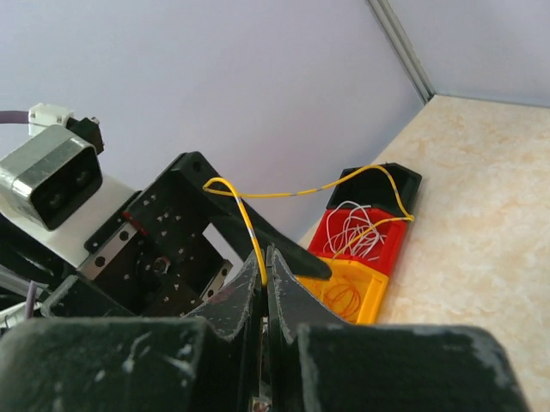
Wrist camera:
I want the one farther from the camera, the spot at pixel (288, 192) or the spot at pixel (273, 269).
spot at pixel (288, 192)
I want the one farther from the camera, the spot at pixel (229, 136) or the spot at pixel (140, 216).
spot at pixel (229, 136)
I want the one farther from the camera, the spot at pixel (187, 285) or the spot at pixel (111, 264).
spot at pixel (187, 285)
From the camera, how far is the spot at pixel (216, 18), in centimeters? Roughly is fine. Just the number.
69
